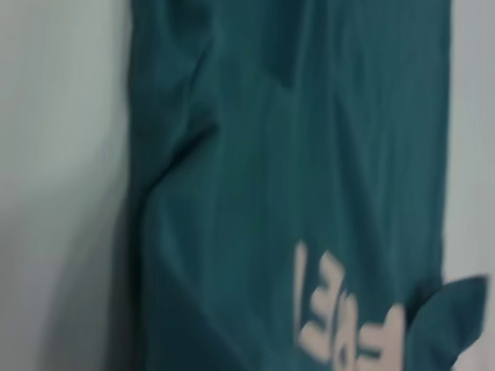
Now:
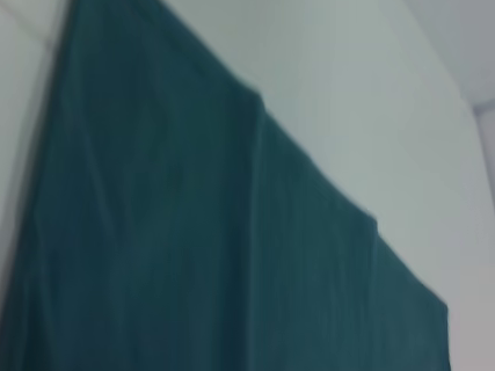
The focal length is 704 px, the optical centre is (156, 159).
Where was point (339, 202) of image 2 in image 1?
out of view
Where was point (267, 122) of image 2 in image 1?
out of view
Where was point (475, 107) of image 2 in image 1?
out of view
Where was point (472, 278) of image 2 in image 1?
out of view
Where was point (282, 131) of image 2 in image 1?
out of view
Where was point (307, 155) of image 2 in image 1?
out of view
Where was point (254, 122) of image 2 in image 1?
out of view
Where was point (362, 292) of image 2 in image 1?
out of view
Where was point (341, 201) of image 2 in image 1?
out of view
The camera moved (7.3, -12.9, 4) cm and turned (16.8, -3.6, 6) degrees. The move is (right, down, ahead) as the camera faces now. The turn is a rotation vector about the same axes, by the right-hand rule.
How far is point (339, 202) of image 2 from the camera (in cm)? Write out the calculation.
Match in image 1: out of view, so can't triangulate
Estimated depth ≈ 59.5 cm
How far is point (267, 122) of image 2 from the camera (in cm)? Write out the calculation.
Match in image 1: out of view, so can't triangulate
Estimated depth ≈ 53.8 cm
